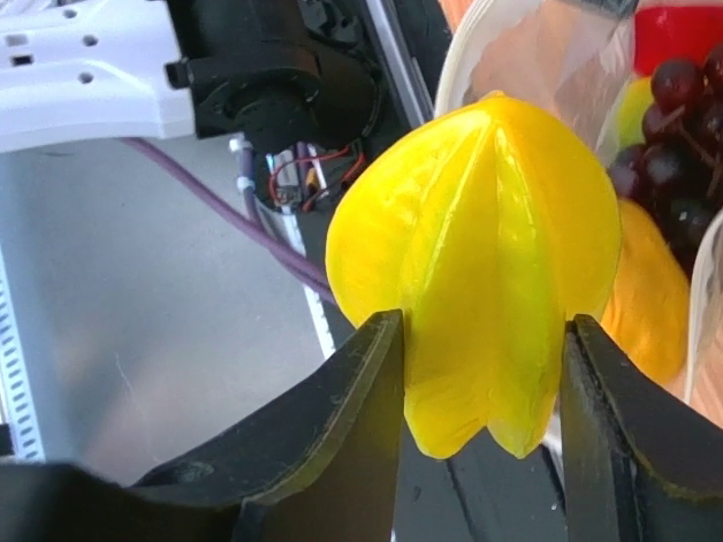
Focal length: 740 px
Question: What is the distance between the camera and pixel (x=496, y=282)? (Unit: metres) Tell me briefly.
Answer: 0.138 metres.

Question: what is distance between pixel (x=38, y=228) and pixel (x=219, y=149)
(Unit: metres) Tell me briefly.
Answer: Approximately 0.239 metres.

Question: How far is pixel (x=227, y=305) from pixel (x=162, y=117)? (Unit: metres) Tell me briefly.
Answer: ~0.218 metres

